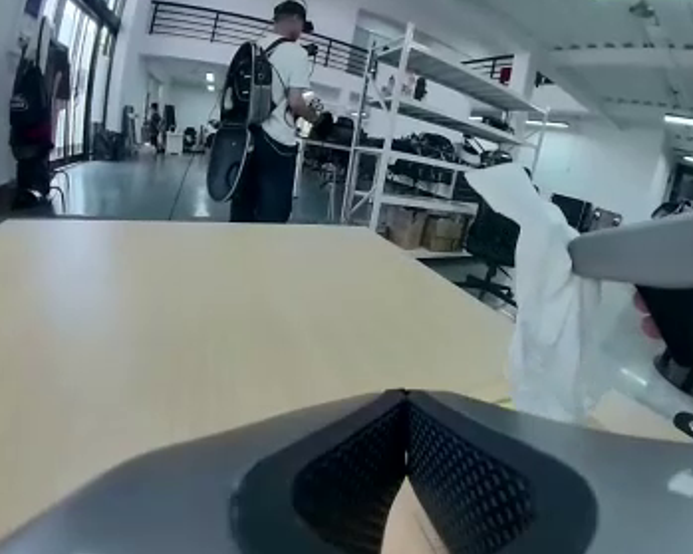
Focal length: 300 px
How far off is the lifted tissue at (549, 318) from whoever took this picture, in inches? 6.3 in.
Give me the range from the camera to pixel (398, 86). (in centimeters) 185.7 cm.
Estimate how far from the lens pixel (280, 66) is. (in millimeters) 1383 mm.
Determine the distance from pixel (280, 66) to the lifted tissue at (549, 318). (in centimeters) 174.1 cm.
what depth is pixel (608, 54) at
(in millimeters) 2092 mm.
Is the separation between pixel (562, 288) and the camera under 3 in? No.
